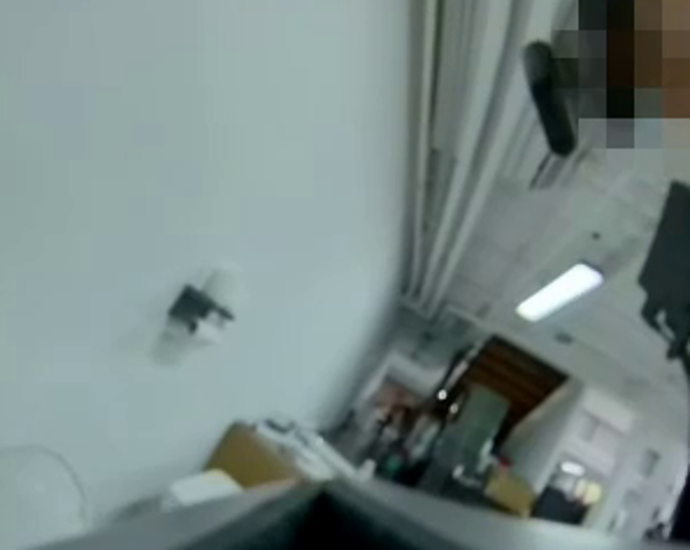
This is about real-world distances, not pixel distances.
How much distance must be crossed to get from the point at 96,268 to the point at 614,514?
485.9 cm

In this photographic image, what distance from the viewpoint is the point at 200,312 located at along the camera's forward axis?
84.6 cm

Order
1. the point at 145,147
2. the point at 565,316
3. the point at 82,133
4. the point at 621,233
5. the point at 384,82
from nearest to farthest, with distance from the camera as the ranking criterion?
the point at 82,133 < the point at 145,147 < the point at 384,82 < the point at 621,233 < the point at 565,316

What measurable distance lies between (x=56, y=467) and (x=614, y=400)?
4.505 m

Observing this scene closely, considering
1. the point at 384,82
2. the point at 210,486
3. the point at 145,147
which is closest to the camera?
the point at 145,147

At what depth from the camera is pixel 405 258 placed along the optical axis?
3.305 meters

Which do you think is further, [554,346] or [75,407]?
[554,346]

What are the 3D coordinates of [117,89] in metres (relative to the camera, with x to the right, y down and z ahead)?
(-0.361, -0.312, 0.472)

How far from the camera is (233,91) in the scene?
2.302 ft

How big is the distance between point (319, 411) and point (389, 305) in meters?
1.326

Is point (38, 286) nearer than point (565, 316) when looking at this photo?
Yes

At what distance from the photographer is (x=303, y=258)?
4.611ft

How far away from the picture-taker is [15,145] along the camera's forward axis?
364 mm

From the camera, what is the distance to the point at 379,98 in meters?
1.354

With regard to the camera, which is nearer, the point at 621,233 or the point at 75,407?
the point at 75,407

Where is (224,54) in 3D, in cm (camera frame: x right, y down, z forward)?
(-23.6, -45.4, 63.0)

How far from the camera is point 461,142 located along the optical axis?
1787 millimetres

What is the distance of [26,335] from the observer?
0.477m

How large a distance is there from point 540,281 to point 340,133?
8.128ft

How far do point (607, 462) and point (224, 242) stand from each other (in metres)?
4.784

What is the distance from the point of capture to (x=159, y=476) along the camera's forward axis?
42.87 inches

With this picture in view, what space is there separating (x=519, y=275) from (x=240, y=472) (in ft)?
8.991

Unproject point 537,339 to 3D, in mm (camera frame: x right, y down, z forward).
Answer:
(2151, 688, 3602)
